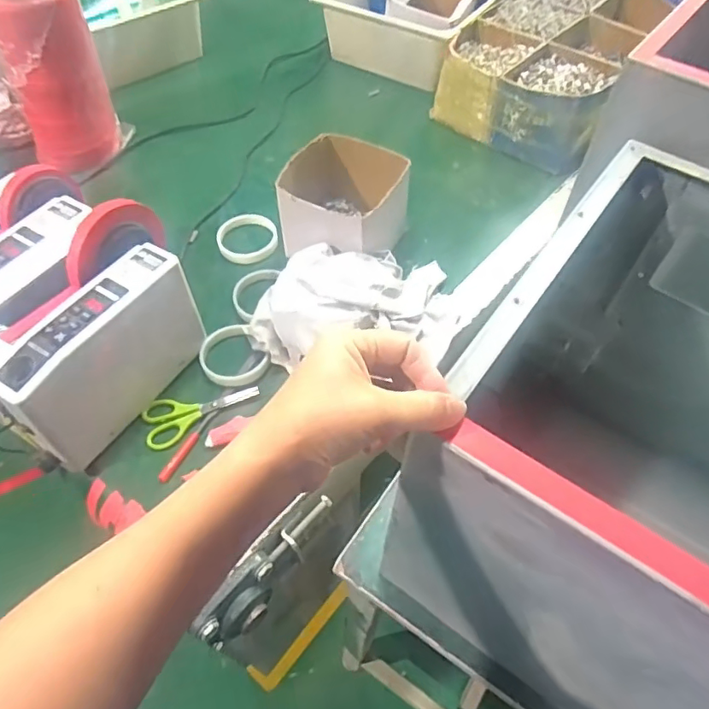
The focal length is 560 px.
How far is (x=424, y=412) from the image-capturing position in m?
0.261

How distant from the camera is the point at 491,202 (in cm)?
86.7

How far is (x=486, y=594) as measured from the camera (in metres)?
0.394

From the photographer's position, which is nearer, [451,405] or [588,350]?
[451,405]

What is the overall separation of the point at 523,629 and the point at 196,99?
3.207 feet

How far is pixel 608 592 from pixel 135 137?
0.950m

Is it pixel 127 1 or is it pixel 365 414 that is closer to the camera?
pixel 365 414

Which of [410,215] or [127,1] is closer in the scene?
[410,215]

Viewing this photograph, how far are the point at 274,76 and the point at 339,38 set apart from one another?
0.453 feet

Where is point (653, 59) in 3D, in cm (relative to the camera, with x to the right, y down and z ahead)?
(26.5, -26.1, 49.4)

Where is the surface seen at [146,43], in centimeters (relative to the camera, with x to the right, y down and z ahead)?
(-36.8, -54.9, 98.7)

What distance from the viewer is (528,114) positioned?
0.843 metres

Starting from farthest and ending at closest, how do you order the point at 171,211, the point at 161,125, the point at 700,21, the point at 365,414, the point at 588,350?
the point at 161,125 → the point at 171,211 → the point at 700,21 → the point at 588,350 → the point at 365,414

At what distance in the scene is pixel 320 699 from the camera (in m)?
1.097

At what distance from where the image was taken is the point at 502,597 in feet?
1.235

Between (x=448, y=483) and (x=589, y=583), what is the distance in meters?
0.085

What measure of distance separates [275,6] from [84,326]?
99.0cm

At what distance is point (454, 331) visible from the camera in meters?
0.667

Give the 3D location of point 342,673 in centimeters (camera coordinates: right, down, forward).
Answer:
(-2.3, 63.7, 111.6)

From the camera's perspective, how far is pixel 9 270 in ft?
1.890

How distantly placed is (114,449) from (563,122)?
0.752 m

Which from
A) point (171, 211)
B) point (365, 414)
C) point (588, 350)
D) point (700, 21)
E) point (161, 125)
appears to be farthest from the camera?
point (161, 125)

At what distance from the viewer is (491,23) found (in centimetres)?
92.6
